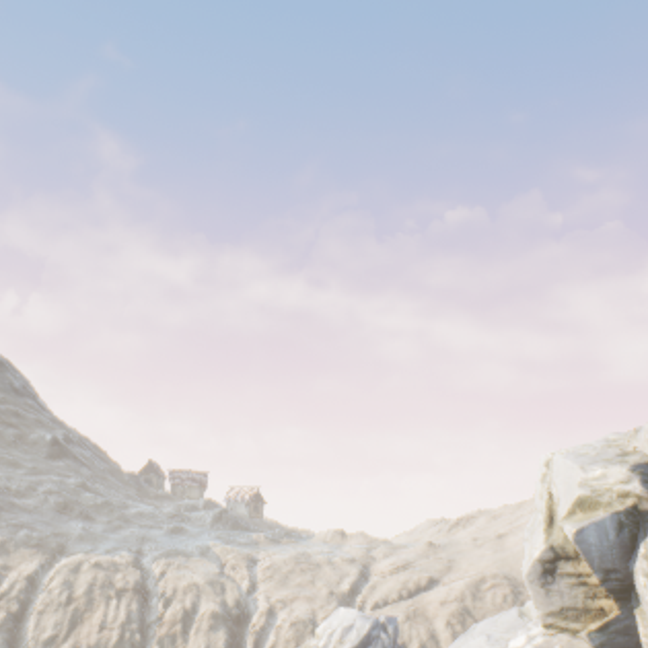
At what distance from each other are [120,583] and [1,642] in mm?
11902

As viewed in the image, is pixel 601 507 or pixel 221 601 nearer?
pixel 601 507

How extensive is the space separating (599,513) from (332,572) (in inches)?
1467

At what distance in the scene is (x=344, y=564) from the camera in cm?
6890

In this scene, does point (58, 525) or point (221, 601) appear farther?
point (58, 525)

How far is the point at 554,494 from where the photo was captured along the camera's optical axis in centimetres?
3794

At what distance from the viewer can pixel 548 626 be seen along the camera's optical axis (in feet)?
120

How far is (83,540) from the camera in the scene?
67.5m

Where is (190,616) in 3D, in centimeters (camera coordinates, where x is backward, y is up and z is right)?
(-5344, -2239, -1106)

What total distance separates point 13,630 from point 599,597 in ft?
126

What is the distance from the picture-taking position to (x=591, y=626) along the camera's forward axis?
115ft

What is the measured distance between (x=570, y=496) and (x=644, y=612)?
5.31 m

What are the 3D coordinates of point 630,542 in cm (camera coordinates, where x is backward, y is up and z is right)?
(-3300, -898, 1252)

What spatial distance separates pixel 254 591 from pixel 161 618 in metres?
10.7

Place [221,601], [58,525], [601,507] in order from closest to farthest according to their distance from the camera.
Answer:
[601,507] < [221,601] < [58,525]

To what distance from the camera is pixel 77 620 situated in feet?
165

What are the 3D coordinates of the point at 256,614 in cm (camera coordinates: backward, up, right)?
(-5522, -2248, -612)

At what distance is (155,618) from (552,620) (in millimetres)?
31185

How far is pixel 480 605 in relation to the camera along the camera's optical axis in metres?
55.8

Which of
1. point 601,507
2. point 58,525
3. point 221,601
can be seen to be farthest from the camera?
point 58,525

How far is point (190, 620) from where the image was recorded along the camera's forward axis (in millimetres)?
52931

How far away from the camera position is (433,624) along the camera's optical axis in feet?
174
